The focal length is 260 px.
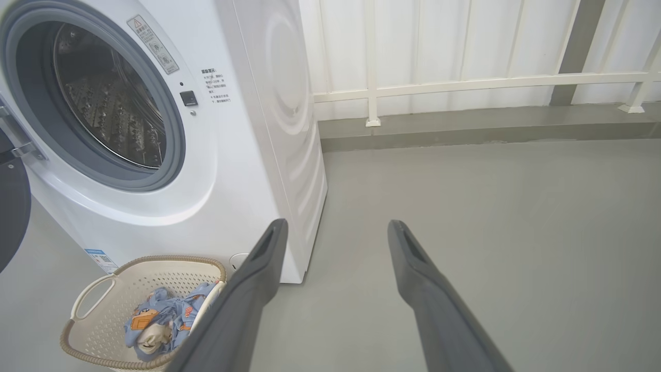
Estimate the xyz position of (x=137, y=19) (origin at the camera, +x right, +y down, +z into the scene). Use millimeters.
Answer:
(-260, -254, 332)

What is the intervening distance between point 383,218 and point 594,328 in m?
0.52

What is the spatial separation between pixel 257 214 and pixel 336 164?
713 millimetres

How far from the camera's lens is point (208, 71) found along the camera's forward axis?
34.5cm

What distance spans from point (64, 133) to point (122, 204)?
17.7cm

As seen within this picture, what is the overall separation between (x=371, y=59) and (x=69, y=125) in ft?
3.37

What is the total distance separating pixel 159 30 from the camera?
33.5cm

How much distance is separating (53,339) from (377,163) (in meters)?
1.17

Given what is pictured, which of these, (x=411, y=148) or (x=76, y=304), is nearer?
(x=76, y=304)

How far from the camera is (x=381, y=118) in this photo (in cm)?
135.8

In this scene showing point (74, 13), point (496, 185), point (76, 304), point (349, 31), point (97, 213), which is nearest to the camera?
point (74, 13)

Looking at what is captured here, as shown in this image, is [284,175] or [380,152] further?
[380,152]

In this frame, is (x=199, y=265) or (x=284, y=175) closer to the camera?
(x=284, y=175)

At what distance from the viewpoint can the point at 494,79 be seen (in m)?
1.05

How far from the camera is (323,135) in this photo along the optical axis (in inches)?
49.56

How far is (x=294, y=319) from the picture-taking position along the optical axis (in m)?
0.58

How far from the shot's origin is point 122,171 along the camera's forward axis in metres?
0.54

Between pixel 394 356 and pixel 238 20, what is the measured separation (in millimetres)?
613

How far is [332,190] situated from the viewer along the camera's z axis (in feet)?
3.20

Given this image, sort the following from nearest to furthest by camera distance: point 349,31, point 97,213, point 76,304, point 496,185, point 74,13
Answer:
point 74,13 → point 76,304 → point 97,213 → point 496,185 → point 349,31

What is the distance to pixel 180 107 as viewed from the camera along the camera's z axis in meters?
0.40

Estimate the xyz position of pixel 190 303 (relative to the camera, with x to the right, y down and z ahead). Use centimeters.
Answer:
(-28.7, 20.1, 52.3)

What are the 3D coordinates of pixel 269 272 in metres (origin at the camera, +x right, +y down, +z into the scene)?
(-0.020, 0.022, 0.085)
